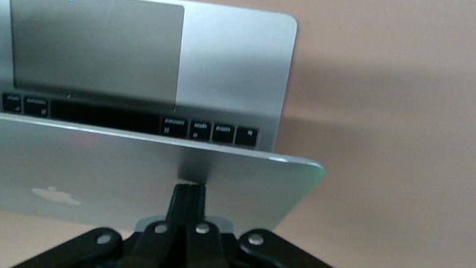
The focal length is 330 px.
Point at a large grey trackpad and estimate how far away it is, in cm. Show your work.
Position in the image: (96, 47)
Edges: (11, 36), (179, 58)
Size in pixels = √((179 - 11)² + (58 - 36)²) = 169 px
Real size ≈ 13.6 cm
Distance from the camera = focal length · real size / size in pixels = 330 · 13.6 / 169 = 26.6 cm
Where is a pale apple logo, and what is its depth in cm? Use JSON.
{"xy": [54, 197], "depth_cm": 20.8}
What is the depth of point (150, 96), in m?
0.26
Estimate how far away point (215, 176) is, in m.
0.16
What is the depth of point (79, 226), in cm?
31.0
